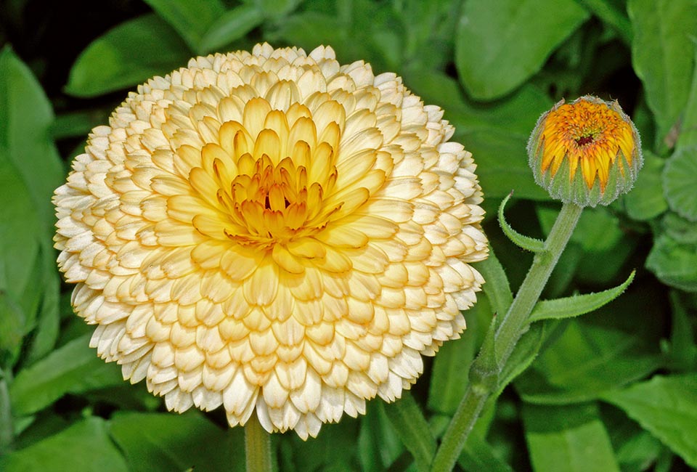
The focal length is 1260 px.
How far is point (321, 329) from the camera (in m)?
0.192
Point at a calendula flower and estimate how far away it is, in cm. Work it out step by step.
Position in the image: (271, 236)
Edges: (56, 236), (483, 236)
Size in the image = 483 - 56 = 427 px
True size ≈ 6.7 cm
Depth = focal length · true size / size in the image = 1260 · 6.7 / 427 = 19.8 cm
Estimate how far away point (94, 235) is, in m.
0.198
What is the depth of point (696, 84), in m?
0.269
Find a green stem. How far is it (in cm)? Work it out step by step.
Position in the image: (505, 340)
Edges: (438, 471), (575, 205)
Size in the image = √((575 - 438)² + (471 - 205)²) = 299 px
True size ≈ 5.0 cm
Depth = focal length · true size / size in the image = 1260 · 5.0 / 299 = 21.1 cm
